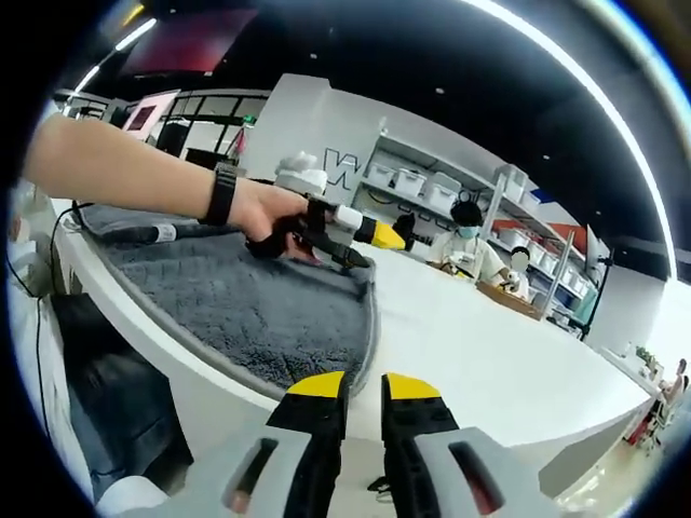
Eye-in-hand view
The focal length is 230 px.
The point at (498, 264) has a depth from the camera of 149.2 centimeters.
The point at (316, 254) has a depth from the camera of 26.9 centimeters.
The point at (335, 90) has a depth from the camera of 242.9 centimeters.
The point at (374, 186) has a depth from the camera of 225.7 centimeters.
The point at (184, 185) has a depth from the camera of 15.6 centimeters.
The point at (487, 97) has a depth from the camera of 167.0 centimeters.
